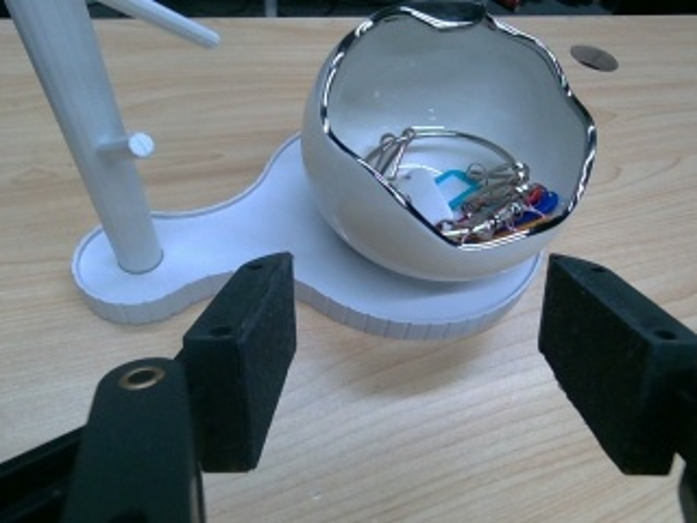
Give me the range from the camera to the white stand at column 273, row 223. 0.254 m.
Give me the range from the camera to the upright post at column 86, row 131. 0.165 m.
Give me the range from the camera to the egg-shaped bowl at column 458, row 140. 0.271 m.
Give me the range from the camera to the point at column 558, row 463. 0.206 m.
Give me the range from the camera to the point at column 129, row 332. 0.222 m.
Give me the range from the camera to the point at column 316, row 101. 0.192 m.
